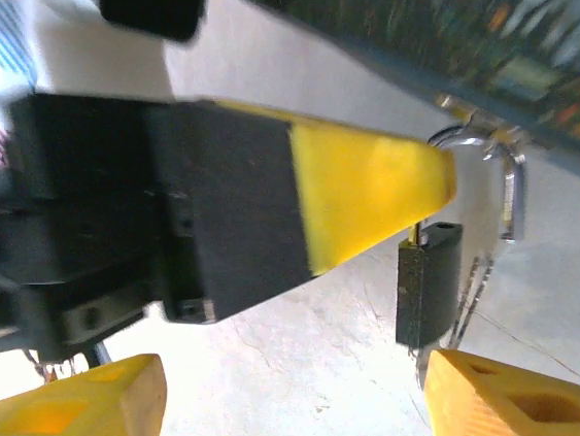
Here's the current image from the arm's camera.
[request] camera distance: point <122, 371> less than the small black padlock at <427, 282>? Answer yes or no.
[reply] yes
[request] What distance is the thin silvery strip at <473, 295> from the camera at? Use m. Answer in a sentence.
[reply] In camera coordinates, the thin silvery strip at <473, 295> has a depth of 0.149 m.
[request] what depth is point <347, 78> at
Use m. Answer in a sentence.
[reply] The picture puts point <347, 78> at a depth of 0.188 m.
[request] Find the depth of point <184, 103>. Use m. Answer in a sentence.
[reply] The range from the camera to point <184, 103> is 0.097 m.
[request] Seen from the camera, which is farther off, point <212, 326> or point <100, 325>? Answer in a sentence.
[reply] Checking point <212, 326> against point <100, 325>, the farther from the camera turns out to be point <212, 326>.
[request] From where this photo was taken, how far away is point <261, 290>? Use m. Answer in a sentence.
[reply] The scene depth at point <261, 290> is 0.099 m.
